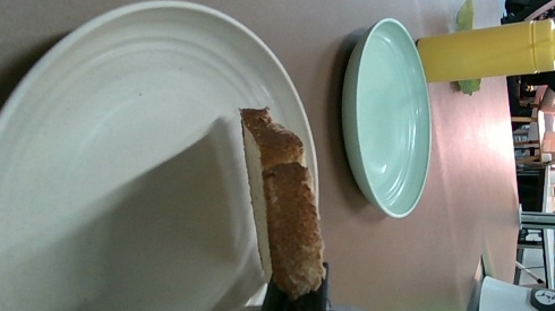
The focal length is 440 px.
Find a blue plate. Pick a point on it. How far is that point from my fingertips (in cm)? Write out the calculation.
Where the fingertips would meet: at (302, 287), depth ≈ 16.4 cm
Blue plate: at (385, 105), depth ≈ 48.0 cm
Ahead = object depth − fingertip depth = 48.0 − 16.4 = 31.6 cm
Right of the fingertips ≈ 7.1 cm
Down from the fingertips ≈ -8.0 cm
Straight-line distance = √(ahead² + right² + down²) = √(31.6² + 7.1² + (-8.0)²) = 33.4 cm
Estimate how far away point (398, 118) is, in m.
0.504
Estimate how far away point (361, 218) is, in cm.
42.5
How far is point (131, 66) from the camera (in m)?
0.206
